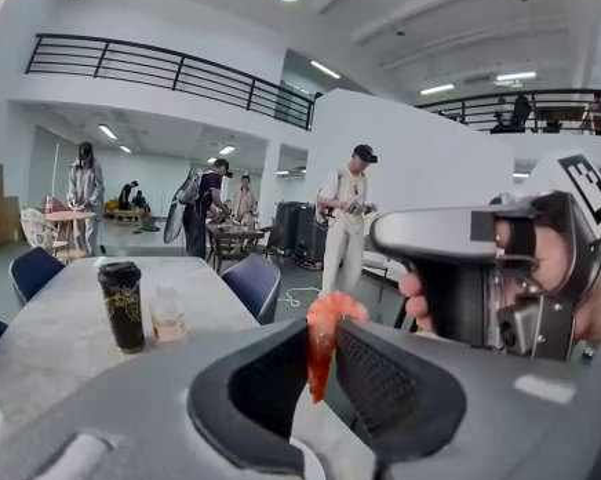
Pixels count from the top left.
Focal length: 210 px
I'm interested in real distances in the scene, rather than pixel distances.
Between pixel (324, 40) and pixel (284, 152), how far is it? 3.20 m
For this image, determine the depth of pixel (465, 148). 1.88 m
Please report the distance between the lens and pixel (396, 135). 2.61 m
Is the camera closer to pixel (474, 177) than to pixel (265, 43)? Answer yes or no. yes
What's the depth to pixel (488, 171)? 1.71 m
How far from the camera would you say pixel (284, 152) is? 4.73 m
Under 10 m from the camera, pixel (324, 40)? Answer yes or no. yes
